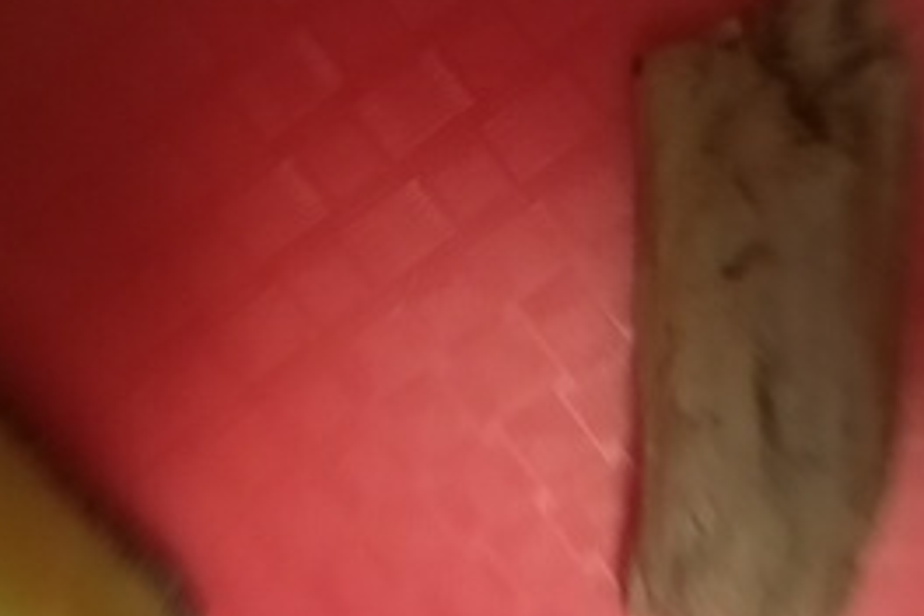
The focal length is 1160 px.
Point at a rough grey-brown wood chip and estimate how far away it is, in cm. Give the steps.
Pixel: (768, 372)
Edges: (635, 277), (904, 287)
Size in the image = sqrt((904 - 635)^2 + (287 - 277)^2) = 269 px
True size ≈ 2.3 cm
Depth = focal length * true size / size in the image = 1160 * 2.3 / 269 = 9.9 cm
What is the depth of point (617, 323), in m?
0.11
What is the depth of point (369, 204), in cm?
10.4
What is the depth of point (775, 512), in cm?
9.7
